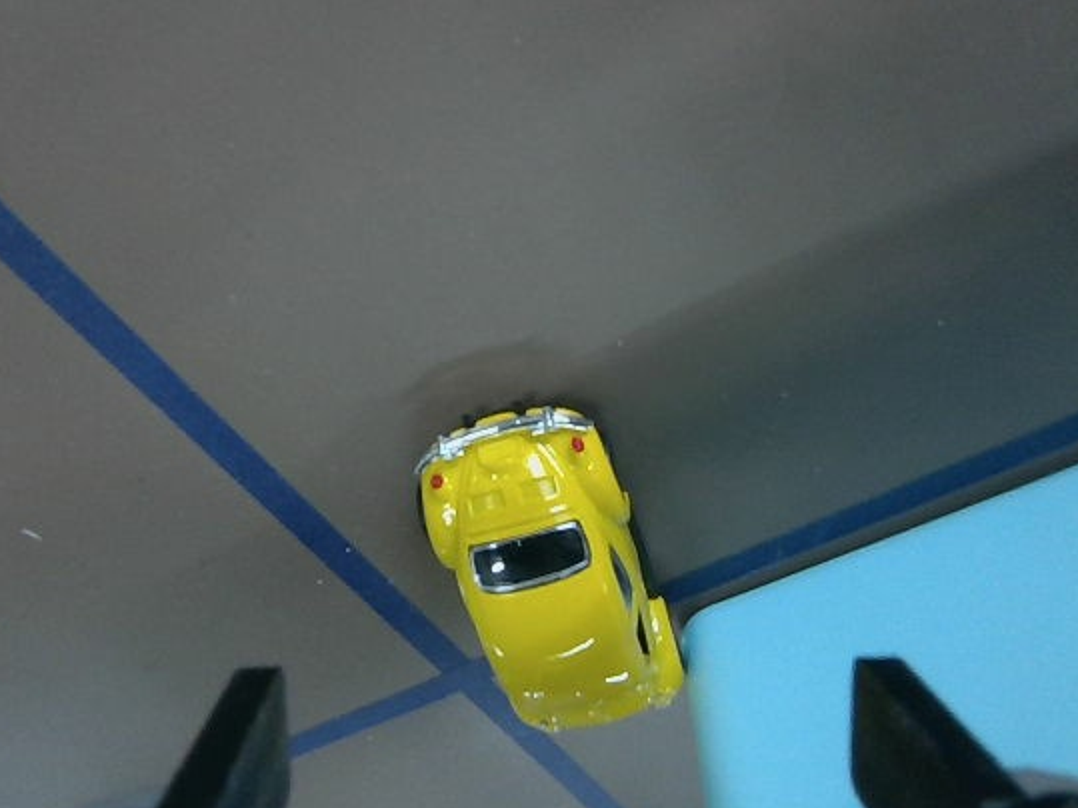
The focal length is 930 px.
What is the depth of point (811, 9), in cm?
16.9
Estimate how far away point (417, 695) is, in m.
0.279
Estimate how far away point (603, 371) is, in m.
0.214
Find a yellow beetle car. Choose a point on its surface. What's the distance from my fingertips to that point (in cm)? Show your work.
Where the fingertips would meet: at (562, 681), depth: about 16.0 cm
Yellow beetle car: at (527, 511), depth: about 20.2 cm
Ahead = object depth - fingertip depth = 20.2 - 16.0 = 4.2 cm
Right of the fingertips: about -0.5 cm
Down from the fingertips: about -2.2 cm
Straight-line distance = sqrt(ahead^2 + right^2 + down^2) = sqrt(4.2^2 + (-0.5)^2 + (-2.2)^2) = 4.8 cm
